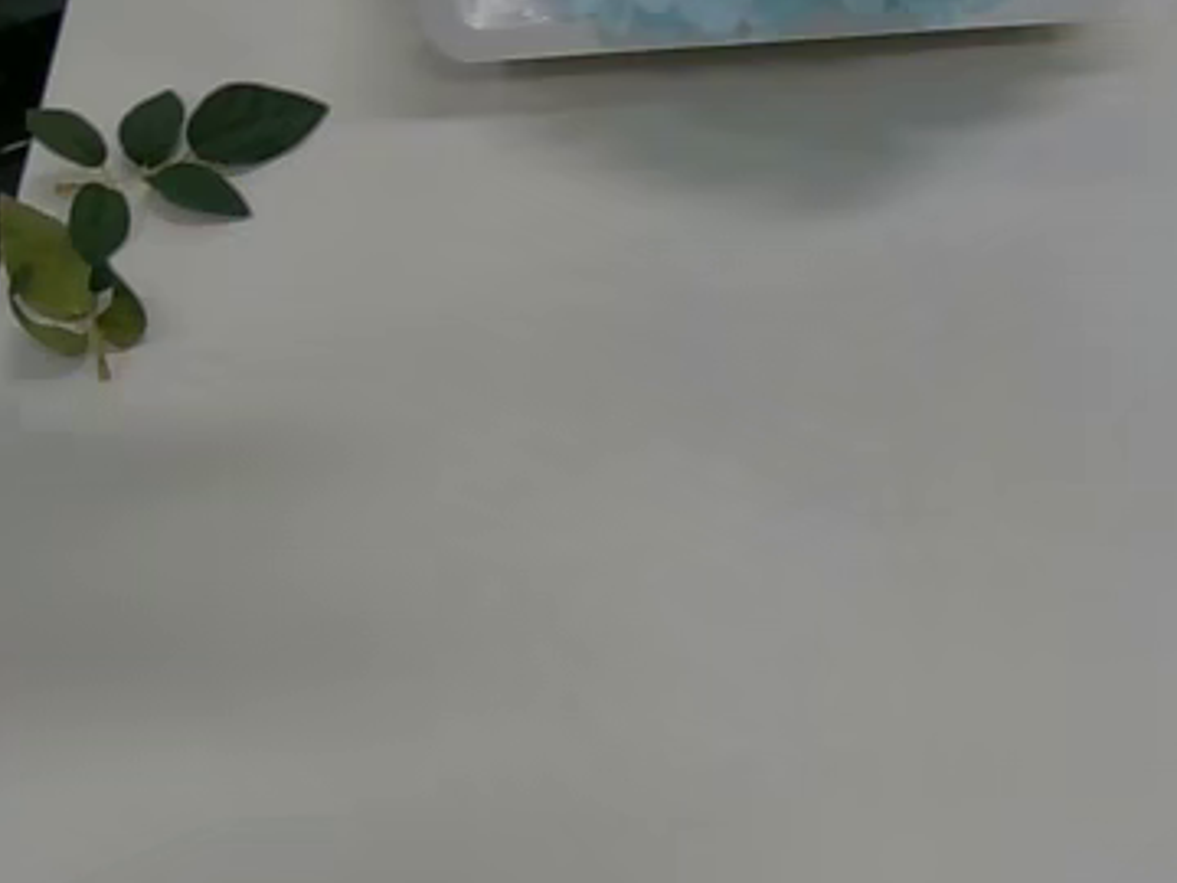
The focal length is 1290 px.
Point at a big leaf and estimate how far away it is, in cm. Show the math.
Location: (243, 119)
Edge pixels: (187, 124), (315, 124)
Size in the image = 315 - 187 = 128 px
Physical size ≈ 6.7 cm
Distance from the camera = focal length · physical size / size in the image = 1290 · 6.7 / 128 = 67.5 cm
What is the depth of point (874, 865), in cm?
44.7
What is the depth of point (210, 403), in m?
0.57
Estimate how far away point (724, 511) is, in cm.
53.1
